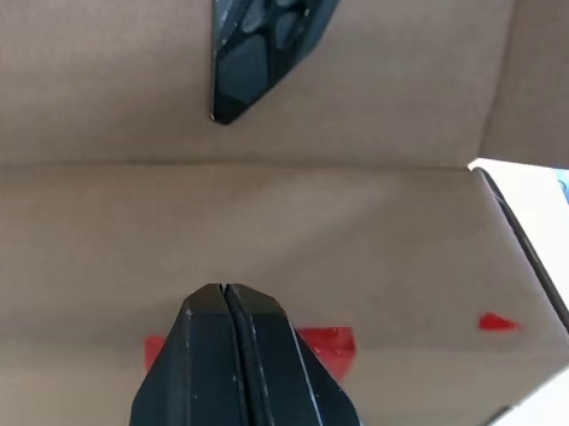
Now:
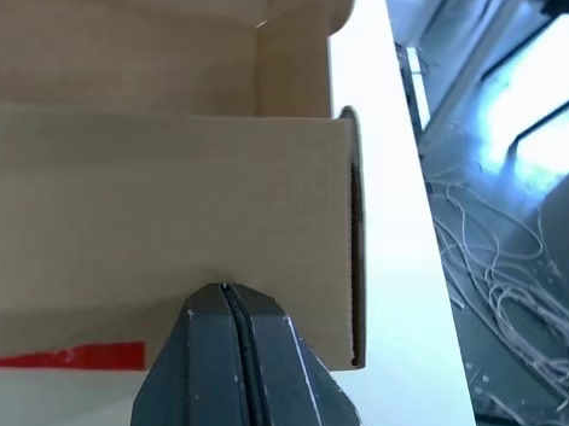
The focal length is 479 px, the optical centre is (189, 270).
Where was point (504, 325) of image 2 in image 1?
out of view
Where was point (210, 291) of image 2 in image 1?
on the gripper
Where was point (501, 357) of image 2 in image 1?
out of view
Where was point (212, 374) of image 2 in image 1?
on the gripper
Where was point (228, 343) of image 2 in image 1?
on the gripper
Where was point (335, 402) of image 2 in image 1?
on the gripper
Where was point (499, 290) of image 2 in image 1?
out of view
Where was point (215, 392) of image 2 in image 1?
on the gripper
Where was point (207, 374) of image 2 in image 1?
on the gripper
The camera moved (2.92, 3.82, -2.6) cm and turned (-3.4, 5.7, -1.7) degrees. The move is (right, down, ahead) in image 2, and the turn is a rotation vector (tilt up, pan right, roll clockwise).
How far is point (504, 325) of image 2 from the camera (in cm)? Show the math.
Same point in image 1: out of view, so can't triangulate
Depth ≈ 106.1 cm
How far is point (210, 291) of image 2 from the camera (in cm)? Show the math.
Same point in image 1: it moves with the camera, so can't triangulate
Depth ≈ 8.4 cm
